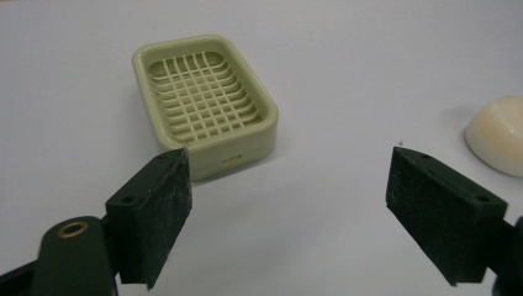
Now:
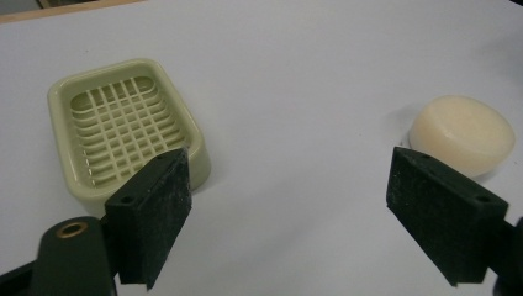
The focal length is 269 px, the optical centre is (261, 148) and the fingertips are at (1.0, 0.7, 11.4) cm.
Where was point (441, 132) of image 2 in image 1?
[507, 129]
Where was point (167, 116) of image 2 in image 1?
[237, 90]
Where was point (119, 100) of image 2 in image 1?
[191, 71]
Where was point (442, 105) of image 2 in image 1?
[506, 104]
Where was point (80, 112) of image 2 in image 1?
[157, 78]
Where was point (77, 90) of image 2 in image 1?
[155, 58]
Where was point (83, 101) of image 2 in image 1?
[159, 69]
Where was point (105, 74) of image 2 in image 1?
[180, 46]
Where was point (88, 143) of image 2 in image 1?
[166, 106]
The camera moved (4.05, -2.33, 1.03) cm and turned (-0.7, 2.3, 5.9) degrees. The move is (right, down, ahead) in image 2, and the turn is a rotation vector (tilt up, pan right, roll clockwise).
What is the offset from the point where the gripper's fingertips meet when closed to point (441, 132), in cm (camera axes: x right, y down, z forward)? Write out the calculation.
In image 1: (507, 129)
Lens distortion: small
With the camera's turn undone = (507, 129) rotated by (0.7, -2.3, -5.9) degrees = (485, 103)
Shift in x = 485 − 441 = 44 px
Pixels from centre = 485 − 261 = 224 px
Depth = (focal length × move right − pixels from centre × move ahead) ÷ shift = (269 × 4.05 − 224 × 1.03) ÷ 44 = (1089.45 − 230.72) ÷ 44 = 858.73 ÷ 44 = 19.5 cm
Right of the camera ≈ 13.2 cm
Down from the camera ≈ -1.1 cm
From the fingertips = (right, down, depth) − fingertips = (13.2, -1.1, 19.5) − (1.0, 0.7, 11.4) = (12.2, -1.8, 8.1) cm
Would the fingertips close on that exact spot? no
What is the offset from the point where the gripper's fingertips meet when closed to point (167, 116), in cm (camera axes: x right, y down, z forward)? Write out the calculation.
In image 1: (237, 90)
Lens distortion: small
With the camera's turn undone = (237, 90) rotated by (0.7, -2.3, -5.9) degrees = (220, 90)
Shift in x = 220 − 167 = 53 px
Pixels from centre = 220 − 261 = -41 px
Depth = (focal length × move right − pixels from centre × move ahead) ÷ shift = (269 × 4.05 − (-41) × 1.03) ÷ 53 = (1089.45 − (-42.23)) ÷ 53 = 1131.68 ÷ 53 = 21.4 cm
Right of the camera = (x − centre x) × depth ÷ focal length = (167 − 261) × 21.4 ÷ 269 = -7.5 cm
Down from the camera = (y − centre y) × depth ÷ focal length = (116 − 148) × 21.4 ÷ 269 = -2.5 cm
From the fingertips = (right, down, depth) − fingertips = (-7.5, -2.5, 21.4) − (1.0, 0.7, 11.4) = (-8.5, -3.2, 10.0) cm
Would the fingertips close on that exact spot? no
